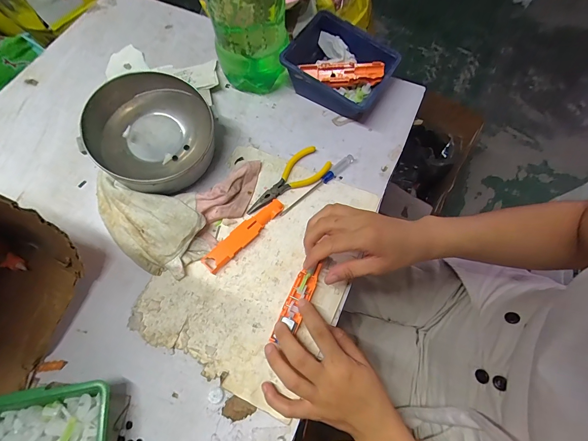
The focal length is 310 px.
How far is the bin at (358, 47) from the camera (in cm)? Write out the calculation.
Opposite edges: (291, 40), (384, 91)
Physical size across the line of sight ≈ 15.6 cm
Size in the image = sqrt((384 - 291)^2 + (91 - 40)^2) = 106 px
Distance = focal length * physical size / size in the image = 310 * 15.6 / 106 = 45.6 cm
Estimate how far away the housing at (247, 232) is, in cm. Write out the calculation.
Opposite edges: (206, 267), (280, 201)
Physical size across the line of sight ≈ 12.1 cm
Size in the image = sqrt((280 - 206)^2 + (267 - 201)^2) = 99 px
Distance = focal length * physical size / size in the image = 310 * 12.1 / 99 = 37.9 cm
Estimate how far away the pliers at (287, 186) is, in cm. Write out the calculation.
Opposite edges: (248, 214), (315, 147)
Physical size across the line of sight ≈ 12.8 cm
Size in the image = sqrt((315 - 248)^2 + (214 - 147)^2) = 95 px
Distance = focal length * physical size / size in the image = 310 * 12.8 / 95 = 41.8 cm
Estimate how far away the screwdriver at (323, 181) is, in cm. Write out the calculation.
Opposite edges: (280, 216), (352, 156)
Physical size across the line of sight ≈ 12.5 cm
Size in the image = sqrt((352 - 280)^2 + (216 - 156)^2) = 94 px
Distance = focal length * physical size / size in the image = 310 * 12.5 / 94 = 41.2 cm
